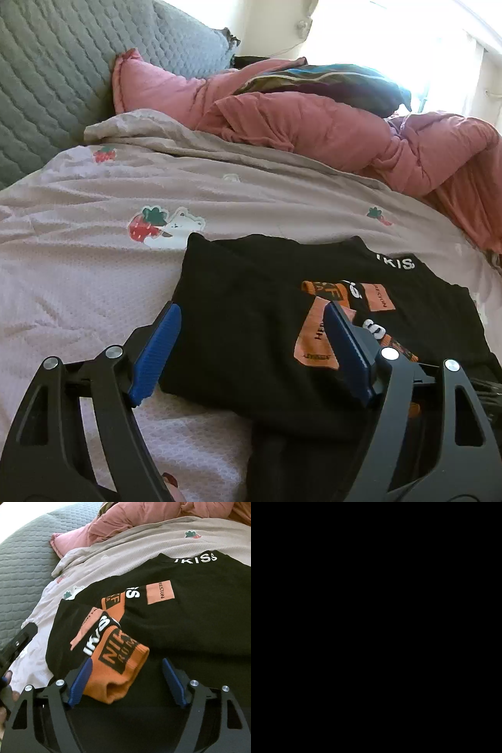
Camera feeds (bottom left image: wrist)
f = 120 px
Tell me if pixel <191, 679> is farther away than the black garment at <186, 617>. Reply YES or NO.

NO.

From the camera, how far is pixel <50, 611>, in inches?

About 13.7 in.

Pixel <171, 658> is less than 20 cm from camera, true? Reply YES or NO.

YES.

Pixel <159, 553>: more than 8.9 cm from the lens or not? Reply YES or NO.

YES.

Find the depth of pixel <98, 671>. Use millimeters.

About 124 mm.

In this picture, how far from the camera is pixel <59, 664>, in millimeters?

About 159 mm.

